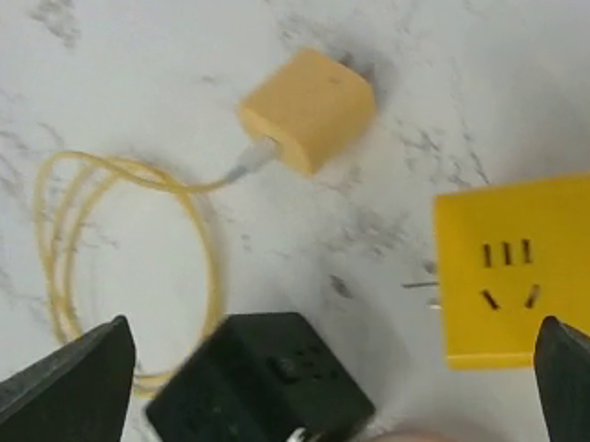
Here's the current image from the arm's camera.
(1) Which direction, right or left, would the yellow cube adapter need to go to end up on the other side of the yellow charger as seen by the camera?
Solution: left
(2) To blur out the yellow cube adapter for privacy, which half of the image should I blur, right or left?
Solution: right
